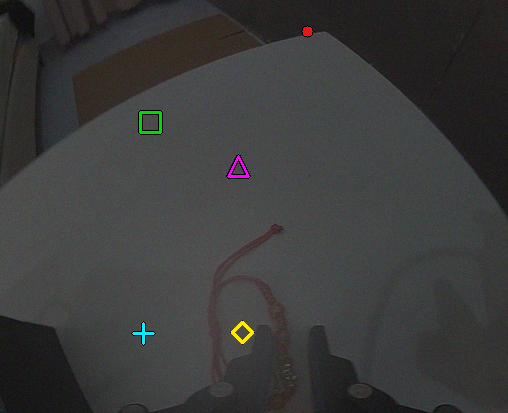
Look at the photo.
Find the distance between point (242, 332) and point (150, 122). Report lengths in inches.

About 5.5 inches apart.

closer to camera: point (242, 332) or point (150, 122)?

It looks like point (242, 332) is nearer.

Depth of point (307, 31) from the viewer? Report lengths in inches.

Its depth is about 28.8 inches.

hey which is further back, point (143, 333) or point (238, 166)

Farther: point (238, 166)

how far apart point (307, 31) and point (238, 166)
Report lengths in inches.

Straight line: 30.4 inches.

